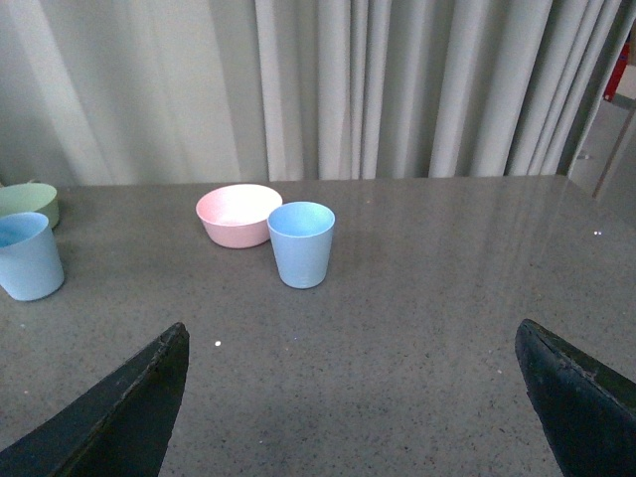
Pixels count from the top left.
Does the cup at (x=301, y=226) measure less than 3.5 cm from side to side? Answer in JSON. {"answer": false}
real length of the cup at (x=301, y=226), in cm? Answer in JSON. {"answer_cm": 10.4}
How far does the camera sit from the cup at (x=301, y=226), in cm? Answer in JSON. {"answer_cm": 49.0}
